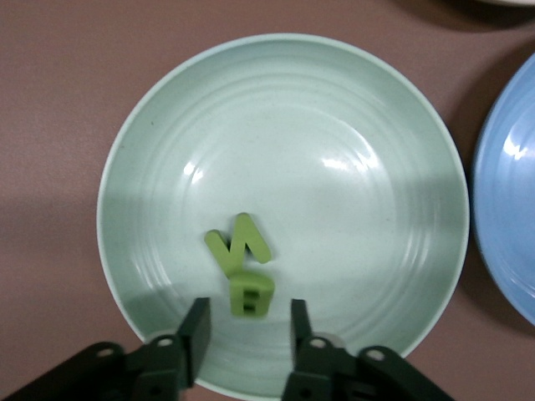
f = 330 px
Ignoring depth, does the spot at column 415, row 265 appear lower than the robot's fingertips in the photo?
No.
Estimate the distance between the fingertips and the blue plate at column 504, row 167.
The blue plate lies roughly 17.7 centimetres from the fingertips.
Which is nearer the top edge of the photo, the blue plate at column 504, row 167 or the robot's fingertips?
The blue plate at column 504, row 167 is nearer the top of the photo than the robot's fingertips.
